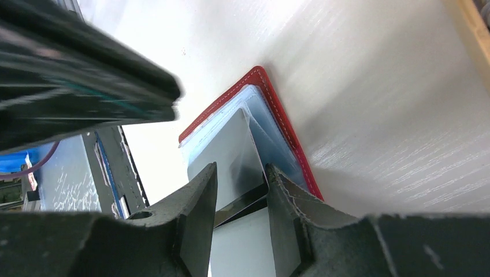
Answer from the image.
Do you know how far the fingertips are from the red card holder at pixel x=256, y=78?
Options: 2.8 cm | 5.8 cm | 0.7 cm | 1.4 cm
5.8 cm
